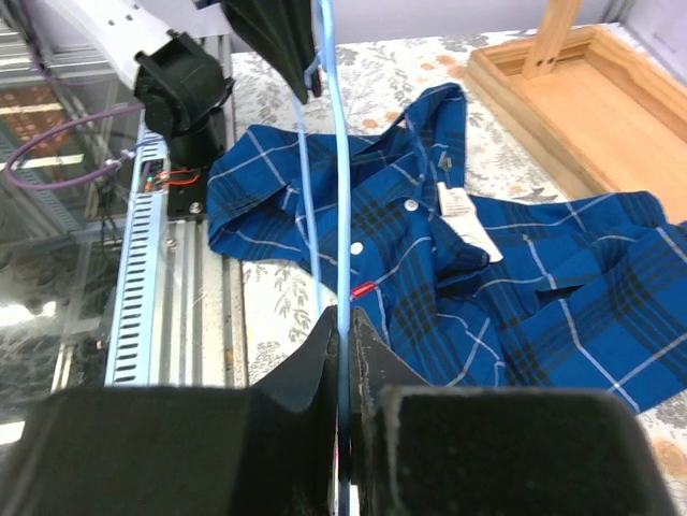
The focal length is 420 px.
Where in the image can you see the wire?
(344, 188)

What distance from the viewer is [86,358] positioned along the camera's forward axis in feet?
1.31

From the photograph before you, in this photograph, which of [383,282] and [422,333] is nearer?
[422,333]

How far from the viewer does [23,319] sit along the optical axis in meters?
0.42

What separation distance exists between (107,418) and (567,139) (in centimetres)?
57.9

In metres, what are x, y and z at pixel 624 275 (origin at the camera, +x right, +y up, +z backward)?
(0.261, -0.012, -0.392)

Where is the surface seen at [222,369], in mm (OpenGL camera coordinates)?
(-118, -100, -397)

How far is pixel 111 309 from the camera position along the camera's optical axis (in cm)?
42.8

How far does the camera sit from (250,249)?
1.528 ft

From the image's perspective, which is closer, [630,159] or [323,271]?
[323,271]

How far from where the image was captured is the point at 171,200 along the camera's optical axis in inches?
19.61

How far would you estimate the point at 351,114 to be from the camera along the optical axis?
604 mm

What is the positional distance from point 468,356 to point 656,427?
0.20 m

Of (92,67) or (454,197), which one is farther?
(92,67)

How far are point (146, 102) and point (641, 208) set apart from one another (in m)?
0.53

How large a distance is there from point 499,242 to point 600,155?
0.25 metres

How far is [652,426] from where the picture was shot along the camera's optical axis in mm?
374

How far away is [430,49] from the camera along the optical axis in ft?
2.30
